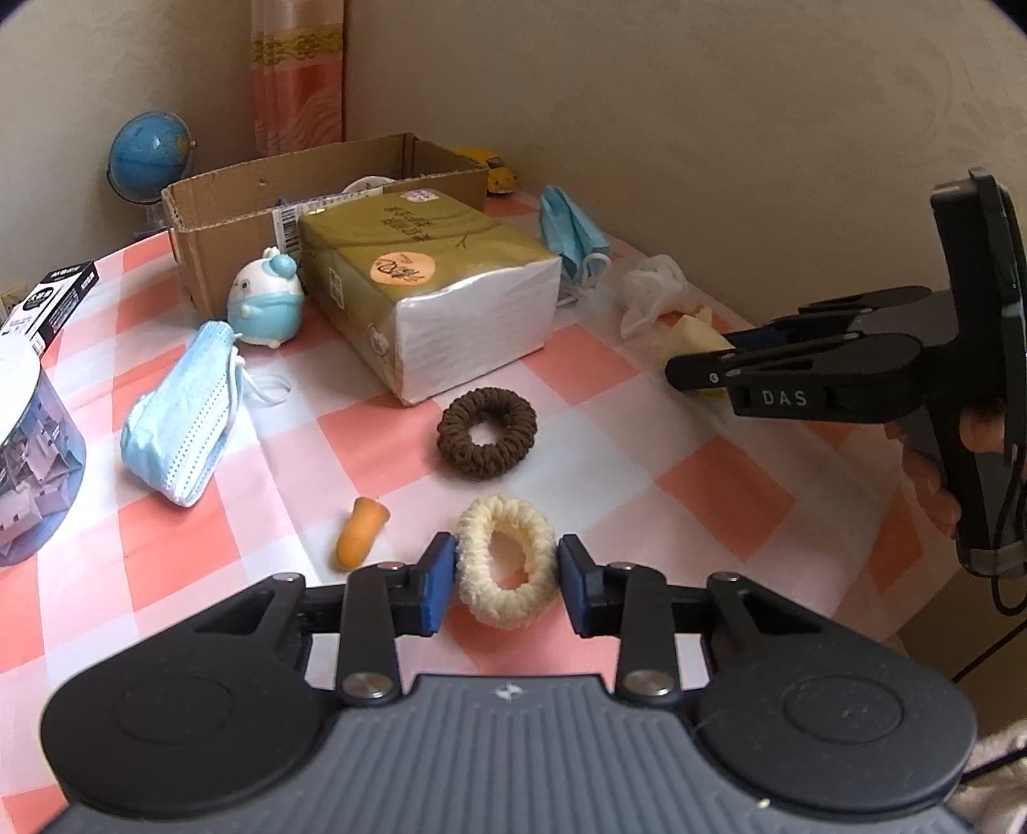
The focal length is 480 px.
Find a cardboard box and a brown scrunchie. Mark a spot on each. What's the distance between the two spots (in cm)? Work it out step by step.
Cardboard box: pixel (223, 212), depth ≈ 31.5 cm
Brown scrunchie: pixel (486, 461), depth ≈ 19.5 cm
Difference in the image plane ≈ 29.8 cm
Depth difference = 31.5 - 19.5 = 12.0 cm
Straight-line distance = √(difference in the image plane² + depth difference²) = √(29.8² + 12.0²) = 32.1 cm
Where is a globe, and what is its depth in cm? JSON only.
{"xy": [151, 151], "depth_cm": 65.1}
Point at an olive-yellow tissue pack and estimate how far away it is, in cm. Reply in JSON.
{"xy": [440, 294], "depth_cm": 19.6}
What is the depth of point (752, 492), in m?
0.21
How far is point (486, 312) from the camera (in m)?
0.22
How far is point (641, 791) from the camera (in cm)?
4.1
